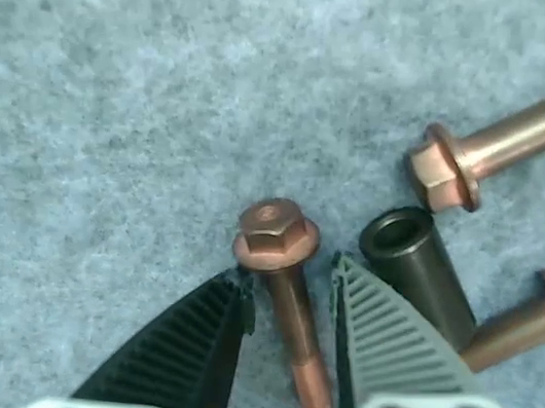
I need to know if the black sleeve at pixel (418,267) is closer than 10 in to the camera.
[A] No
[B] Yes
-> [B] Yes
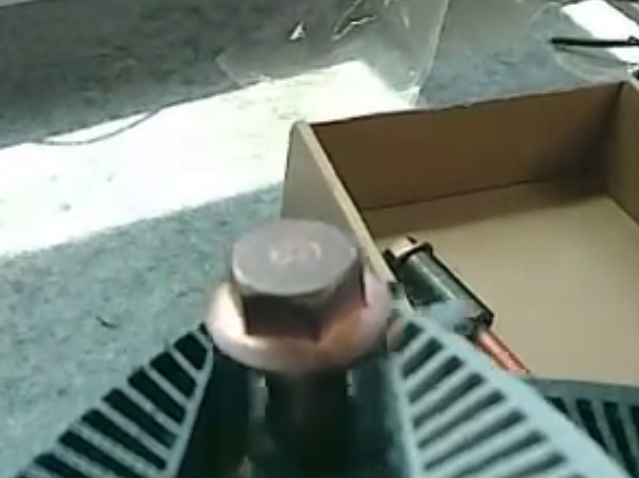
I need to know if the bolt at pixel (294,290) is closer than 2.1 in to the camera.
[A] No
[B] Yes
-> [A] No
